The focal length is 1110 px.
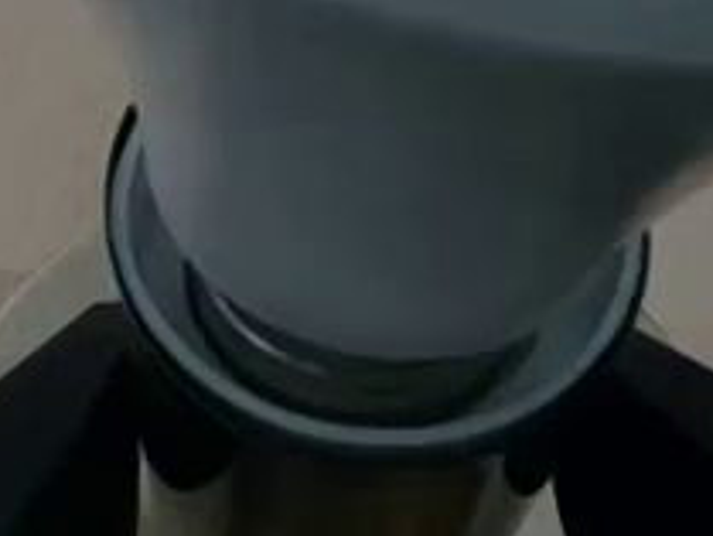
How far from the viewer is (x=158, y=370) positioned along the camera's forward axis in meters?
0.090

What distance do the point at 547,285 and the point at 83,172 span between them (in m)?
0.149

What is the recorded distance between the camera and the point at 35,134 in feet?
0.686

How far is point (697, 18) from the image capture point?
4.4 centimetres

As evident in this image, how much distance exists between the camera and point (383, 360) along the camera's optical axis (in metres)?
0.079

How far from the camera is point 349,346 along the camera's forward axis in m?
0.077

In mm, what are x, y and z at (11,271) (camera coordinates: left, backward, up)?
(61, -192, -1)

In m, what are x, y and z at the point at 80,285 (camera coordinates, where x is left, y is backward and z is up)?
(0.046, -0.180, -0.003)

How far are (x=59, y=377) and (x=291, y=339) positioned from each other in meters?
0.019

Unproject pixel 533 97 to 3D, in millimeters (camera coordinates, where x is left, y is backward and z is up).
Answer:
(-8, -48, 7)

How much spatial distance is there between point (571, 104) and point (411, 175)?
1.1cm

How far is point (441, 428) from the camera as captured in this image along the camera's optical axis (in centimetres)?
8.7

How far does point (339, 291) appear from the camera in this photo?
0.071 meters

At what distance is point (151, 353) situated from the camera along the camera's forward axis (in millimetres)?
91

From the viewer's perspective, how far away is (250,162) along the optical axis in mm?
62

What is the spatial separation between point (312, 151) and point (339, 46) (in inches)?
0.41

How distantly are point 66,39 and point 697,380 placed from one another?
16.9 cm
